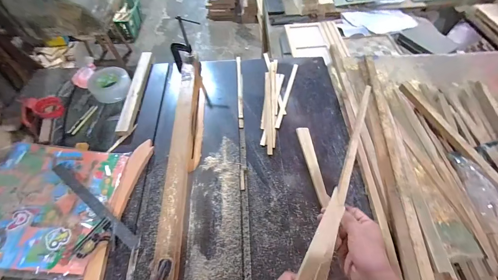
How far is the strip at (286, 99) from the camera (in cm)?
82.1
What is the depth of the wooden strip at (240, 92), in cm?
84.8
